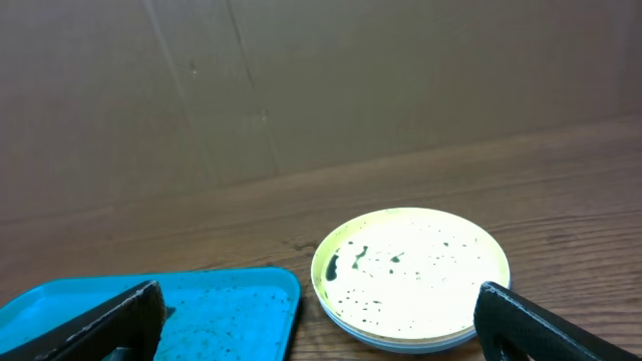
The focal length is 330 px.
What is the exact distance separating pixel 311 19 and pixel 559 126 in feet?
1.52

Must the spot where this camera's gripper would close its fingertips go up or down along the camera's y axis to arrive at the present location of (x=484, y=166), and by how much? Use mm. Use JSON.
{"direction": "up", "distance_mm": 54}

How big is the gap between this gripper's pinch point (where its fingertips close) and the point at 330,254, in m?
0.28

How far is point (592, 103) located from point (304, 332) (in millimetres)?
592

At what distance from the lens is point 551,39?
0.50m

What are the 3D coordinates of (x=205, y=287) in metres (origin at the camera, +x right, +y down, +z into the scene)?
(-0.135, 0.129, 0.387)

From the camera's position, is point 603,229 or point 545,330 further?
point 603,229

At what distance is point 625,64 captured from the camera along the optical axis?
0.51 m

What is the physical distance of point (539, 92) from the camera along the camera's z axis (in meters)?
0.54

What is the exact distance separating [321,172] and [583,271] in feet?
1.36

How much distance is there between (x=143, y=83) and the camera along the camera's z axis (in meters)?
0.60

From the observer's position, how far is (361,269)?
1.119ft

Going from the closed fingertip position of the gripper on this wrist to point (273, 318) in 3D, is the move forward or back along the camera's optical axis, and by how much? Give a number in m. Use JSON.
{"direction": "forward", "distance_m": 0.229}

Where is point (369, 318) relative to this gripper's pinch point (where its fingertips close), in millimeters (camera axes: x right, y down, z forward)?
(45, 87, 190)

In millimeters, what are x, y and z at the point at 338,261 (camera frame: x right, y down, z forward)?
(23, 90, 358)

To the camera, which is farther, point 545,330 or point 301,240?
point 301,240

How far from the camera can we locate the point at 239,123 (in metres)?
0.62

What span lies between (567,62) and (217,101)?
0.59 meters

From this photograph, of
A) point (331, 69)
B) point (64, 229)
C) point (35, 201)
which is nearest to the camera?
point (331, 69)

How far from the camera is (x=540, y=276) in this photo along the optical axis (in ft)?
0.98

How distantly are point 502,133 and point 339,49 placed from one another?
324mm

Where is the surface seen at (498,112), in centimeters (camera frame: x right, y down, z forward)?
(31.3, -11.5, 56.2)

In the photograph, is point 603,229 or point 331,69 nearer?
point 603,229

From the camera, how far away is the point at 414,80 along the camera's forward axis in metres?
0.55

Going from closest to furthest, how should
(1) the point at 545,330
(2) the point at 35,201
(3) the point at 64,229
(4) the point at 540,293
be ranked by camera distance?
1. (1) the point at 545,330
2. (4) the point at 540,293
3. (3) the point at 64,229
4. (2) the point at 35,201

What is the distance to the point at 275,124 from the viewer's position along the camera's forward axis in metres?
0.61

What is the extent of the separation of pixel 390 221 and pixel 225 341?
222 millimetres
